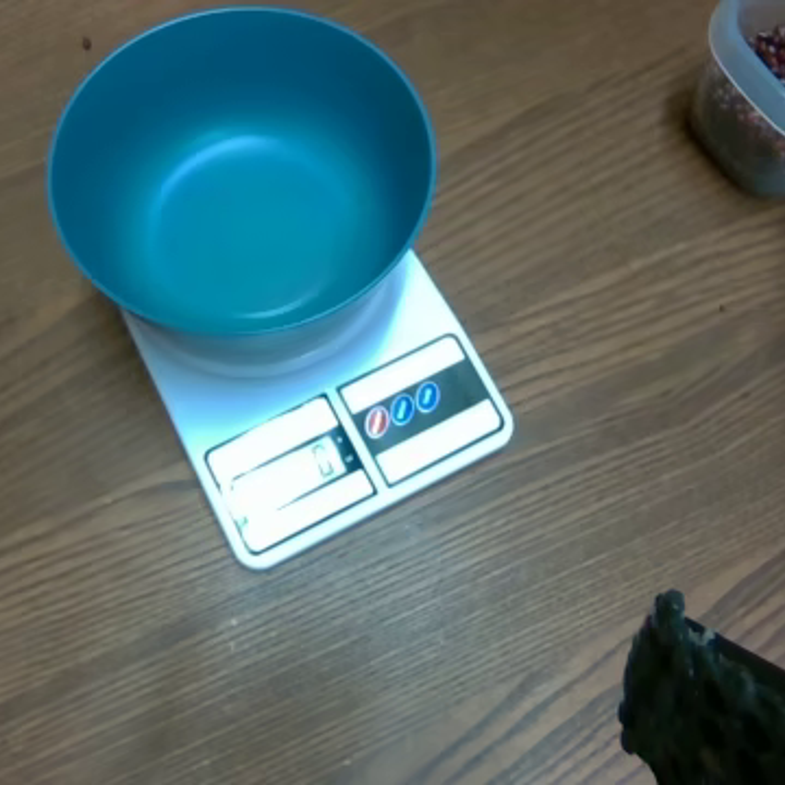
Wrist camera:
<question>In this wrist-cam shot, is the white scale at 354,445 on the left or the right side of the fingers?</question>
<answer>right</answer>
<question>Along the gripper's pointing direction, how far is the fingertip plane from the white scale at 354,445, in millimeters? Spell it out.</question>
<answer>two hundred twenty-nine millimetres</answer>
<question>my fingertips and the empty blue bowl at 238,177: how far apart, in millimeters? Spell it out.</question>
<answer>three hundred twelve millimetres</answer>
